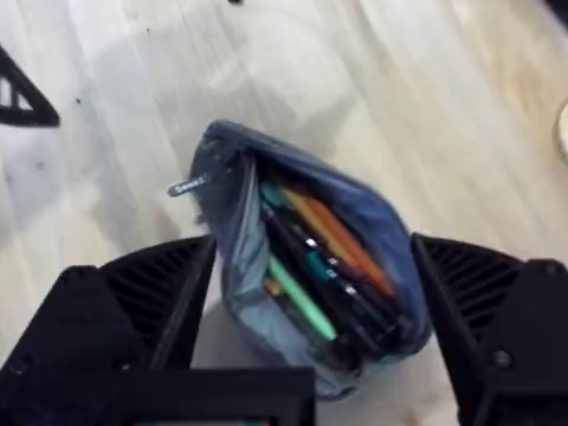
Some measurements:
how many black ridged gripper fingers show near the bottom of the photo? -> two
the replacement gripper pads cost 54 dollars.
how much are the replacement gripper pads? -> the replacement gripper pads cost 54 dollars.
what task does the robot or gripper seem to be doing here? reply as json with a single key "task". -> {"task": "handling pens in an open pouch, maybe putting them in or taking them out"}
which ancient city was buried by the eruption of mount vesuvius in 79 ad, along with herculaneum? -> pompeii
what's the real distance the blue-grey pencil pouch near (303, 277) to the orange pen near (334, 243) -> 3.5 cm
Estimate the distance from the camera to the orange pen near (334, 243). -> 32.6 cm
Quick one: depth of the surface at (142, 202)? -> 37.5 cm
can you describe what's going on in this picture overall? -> a blue-grey zip pouch sits open on a pale wooden surface, stuffed with pens or similar slim items in black, orange, green and teal. black gripper parts frame the bottom of the view, and the whole image is a bit blurry.
